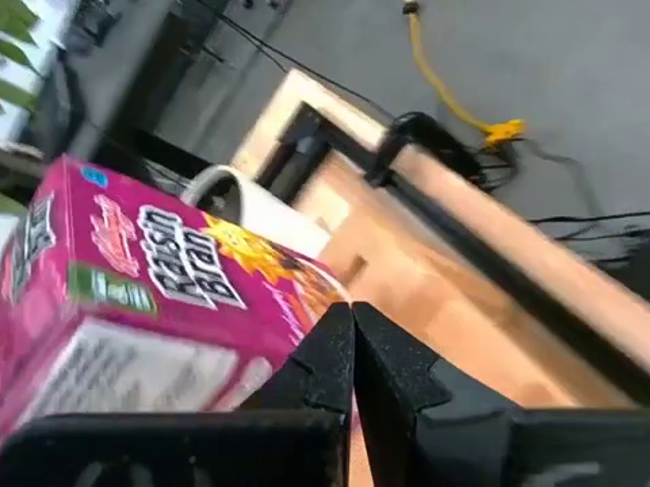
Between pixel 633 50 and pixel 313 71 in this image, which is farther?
pixel 313 71

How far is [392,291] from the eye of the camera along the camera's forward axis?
17.7 cm

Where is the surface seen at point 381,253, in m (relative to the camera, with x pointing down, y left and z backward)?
(0.004, -0.024, -0.189)

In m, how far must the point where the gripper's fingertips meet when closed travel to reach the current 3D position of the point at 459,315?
0.060

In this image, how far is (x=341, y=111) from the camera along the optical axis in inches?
19.75

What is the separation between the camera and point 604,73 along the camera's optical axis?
116.8cm

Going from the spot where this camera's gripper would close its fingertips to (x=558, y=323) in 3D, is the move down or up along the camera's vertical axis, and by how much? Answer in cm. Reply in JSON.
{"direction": "down", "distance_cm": 3.3}

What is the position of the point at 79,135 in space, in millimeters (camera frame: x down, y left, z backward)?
(-201, 459, -803)

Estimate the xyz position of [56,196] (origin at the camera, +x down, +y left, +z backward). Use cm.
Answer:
(-1.3, 7.5, -11.9)

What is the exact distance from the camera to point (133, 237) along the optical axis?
0.385 ft

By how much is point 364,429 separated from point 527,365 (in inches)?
2.85

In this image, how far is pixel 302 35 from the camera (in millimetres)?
2317

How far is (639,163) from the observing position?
3.442 ft

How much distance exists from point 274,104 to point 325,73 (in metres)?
1.545

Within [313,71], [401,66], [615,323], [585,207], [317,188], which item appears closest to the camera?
[615,323]

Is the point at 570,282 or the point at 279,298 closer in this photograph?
the point at 279,298

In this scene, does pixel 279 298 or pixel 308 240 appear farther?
pixel 308 240

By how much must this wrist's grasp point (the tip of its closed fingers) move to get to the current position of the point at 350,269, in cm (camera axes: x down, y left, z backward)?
(-0.7, -0.4, -8.9)

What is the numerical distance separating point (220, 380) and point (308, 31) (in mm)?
2467

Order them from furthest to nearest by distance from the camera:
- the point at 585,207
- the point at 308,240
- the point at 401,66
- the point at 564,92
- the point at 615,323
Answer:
the point at 401,66
the point at 564,92
the point at 585,207
the point at 308,240
the point at 615,323

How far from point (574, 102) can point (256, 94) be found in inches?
66.46

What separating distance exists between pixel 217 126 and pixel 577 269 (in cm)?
259.1

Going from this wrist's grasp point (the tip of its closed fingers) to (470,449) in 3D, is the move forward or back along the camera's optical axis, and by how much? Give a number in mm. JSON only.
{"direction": "back", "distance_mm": 66}

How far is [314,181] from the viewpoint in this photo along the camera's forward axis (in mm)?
510

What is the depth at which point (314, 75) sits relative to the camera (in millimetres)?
2110

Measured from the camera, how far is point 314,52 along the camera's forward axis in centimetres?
217.6

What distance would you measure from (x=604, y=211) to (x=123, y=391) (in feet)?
3.979
